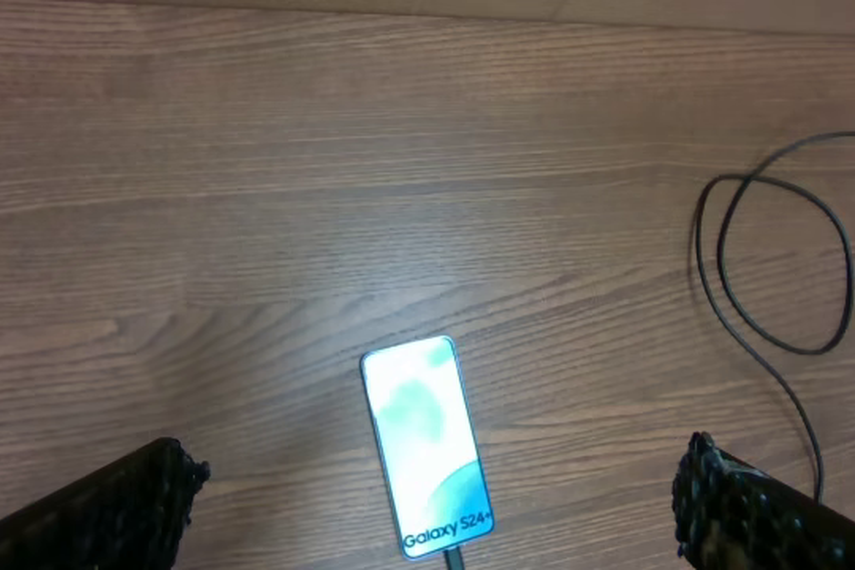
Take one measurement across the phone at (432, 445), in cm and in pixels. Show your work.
Physical size ≈ 7.3 cm
Edges: (383, 457), (474, 436)
Size in pixels = √((474 - 383)² + (457 - 436)²) = 93 px
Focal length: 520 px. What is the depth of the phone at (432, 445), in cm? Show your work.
Depth = focal length × physical size / size in pixels = 520 × 7.3 / 93 = 40.8 cm
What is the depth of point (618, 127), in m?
0.507
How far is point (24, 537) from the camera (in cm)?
6.0
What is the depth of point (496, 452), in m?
0.421
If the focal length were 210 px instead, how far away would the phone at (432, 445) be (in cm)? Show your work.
Depth = focal length × physical size / size in pixels = 210 × 7.3 / 93 = 16.5 cm
